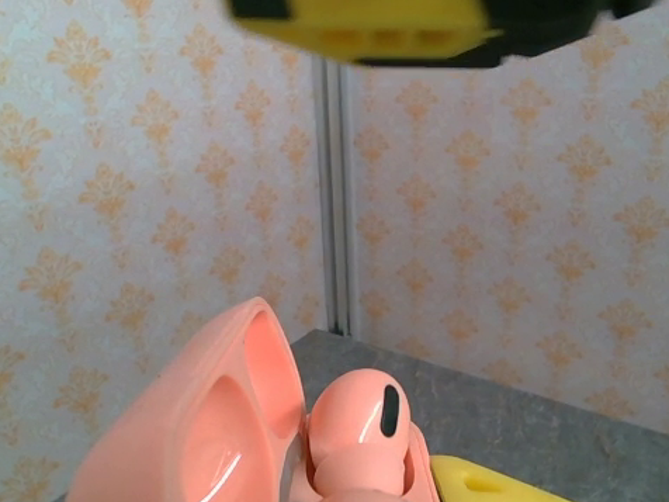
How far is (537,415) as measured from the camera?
2.072 ft

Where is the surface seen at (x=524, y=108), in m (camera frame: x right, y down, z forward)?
(0.222, -0.165, 0.644)

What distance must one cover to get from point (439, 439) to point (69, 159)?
18.54 inches

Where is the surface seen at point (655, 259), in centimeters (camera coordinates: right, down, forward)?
(35.9, 0.9, 60.5)

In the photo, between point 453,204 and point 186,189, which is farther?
point 453,204

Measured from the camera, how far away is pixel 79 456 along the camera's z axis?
1.846 ft

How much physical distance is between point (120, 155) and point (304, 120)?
0.287m

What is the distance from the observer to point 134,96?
55.6cm

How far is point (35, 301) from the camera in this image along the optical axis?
50.6 cm

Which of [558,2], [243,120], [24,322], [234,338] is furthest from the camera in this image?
[243,120]

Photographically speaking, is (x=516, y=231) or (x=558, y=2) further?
(x=516, y=231)

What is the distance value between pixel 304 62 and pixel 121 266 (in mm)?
366

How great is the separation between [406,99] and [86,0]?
1.265 ft

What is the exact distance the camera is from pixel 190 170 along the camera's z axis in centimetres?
62.5

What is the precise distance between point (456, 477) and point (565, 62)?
24.68 inches

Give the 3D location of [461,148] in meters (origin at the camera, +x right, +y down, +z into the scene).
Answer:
(0.162, -0.129, 0.704)

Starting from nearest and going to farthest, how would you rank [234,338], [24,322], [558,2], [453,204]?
[234,338] < [558,2] < [24,322] < [453,204]

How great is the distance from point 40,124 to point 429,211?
0.472 meters

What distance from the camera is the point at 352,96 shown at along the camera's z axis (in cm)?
77.2

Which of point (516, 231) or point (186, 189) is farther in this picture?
point (516, 231)

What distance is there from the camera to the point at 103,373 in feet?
1.881

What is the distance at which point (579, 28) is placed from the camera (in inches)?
4.96

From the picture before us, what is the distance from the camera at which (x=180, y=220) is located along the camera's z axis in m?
0.625
